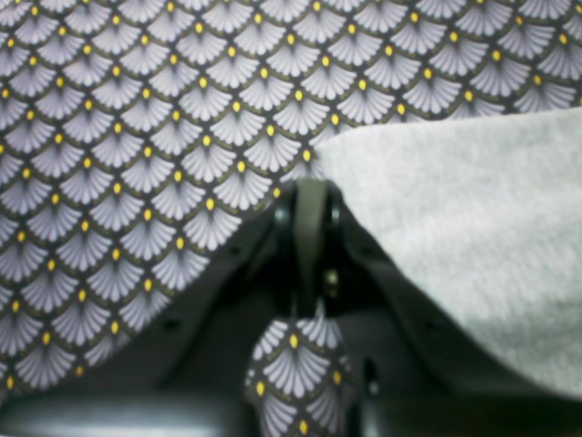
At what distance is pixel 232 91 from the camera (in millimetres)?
203

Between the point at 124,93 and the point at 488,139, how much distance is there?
0.701 ft

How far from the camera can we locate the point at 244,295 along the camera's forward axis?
0.081m

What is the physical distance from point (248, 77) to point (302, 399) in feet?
0.600

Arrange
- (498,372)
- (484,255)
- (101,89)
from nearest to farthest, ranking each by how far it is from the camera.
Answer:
(498,372) → (484,255) → (101,89)

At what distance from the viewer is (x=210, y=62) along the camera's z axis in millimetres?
209

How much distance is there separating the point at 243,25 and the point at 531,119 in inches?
6.89

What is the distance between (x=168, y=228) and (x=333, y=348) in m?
0.111

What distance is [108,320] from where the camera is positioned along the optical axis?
18.1 cm

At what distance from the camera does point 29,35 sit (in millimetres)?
232

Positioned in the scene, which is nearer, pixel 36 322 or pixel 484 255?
pixel 484 255

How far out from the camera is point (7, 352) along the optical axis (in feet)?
0.604

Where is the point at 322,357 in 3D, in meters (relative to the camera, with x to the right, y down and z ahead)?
(0.016, 0.070, 0.164)

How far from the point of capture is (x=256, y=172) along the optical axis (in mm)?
190

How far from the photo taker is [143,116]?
0.207m

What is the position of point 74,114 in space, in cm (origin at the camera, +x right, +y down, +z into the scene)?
(-13.8, -6.6, 21.4)

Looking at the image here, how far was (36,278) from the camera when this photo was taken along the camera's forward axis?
0.192m

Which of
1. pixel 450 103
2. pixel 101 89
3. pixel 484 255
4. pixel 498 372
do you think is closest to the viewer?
pixel 498 372

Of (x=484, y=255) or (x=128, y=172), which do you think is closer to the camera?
(x=484, y=255)

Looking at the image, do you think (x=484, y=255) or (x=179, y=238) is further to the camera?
(x=179, y=238)

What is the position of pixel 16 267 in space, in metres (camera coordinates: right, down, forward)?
(-0.160, 0.029, 0.195)

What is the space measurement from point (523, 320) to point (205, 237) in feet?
0.520

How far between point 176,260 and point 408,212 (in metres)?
0.125
